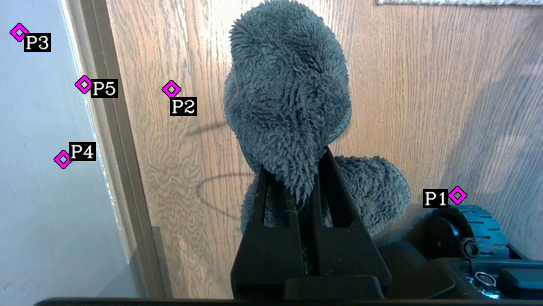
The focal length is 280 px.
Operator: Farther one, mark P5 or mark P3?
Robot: mark P5
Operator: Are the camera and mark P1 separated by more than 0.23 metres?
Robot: yes
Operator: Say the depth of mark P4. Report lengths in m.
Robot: 0.360 metres
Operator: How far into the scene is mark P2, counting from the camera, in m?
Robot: 0.461 metres
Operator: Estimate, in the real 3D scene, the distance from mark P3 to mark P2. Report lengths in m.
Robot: 0.196 metres
